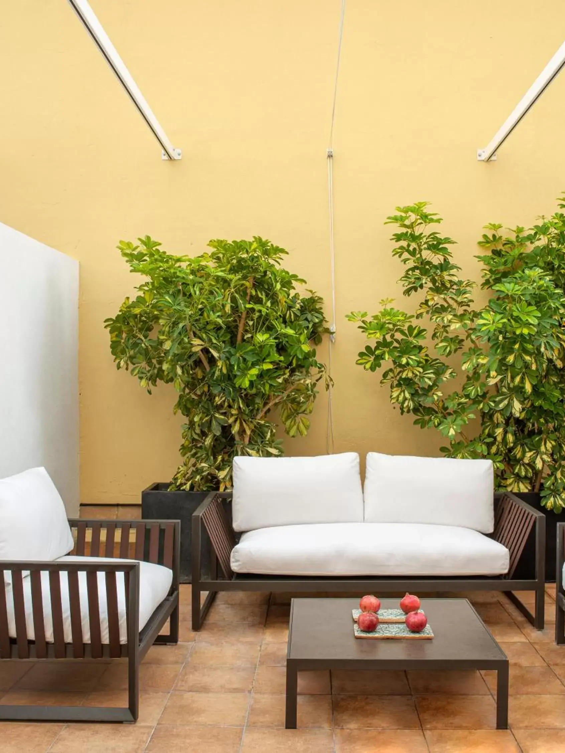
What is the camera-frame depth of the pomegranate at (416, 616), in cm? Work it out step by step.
Edge pixels: (414, 595), (415, 632)
True span parallel to the image plane ≈ 15.3 cm
Span in pixels = √((415 − 414)² + (632 − 595)²) = 37 px
Focal length ≈ 700 px
Depth = focal length × true span / span in pixels = 700 × 15.3 / 37 = 289.5 cm
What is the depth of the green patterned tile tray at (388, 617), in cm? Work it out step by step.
Edge pixels: (351, 614), (424, 614)
True span parallel to the image plane ≈ 32.1 cm
Span in pixels = 424 − 351 = 73 px
Depth = focal length × true span / span in pixels = 700 × 32.1 / 73 = 307.8 cm
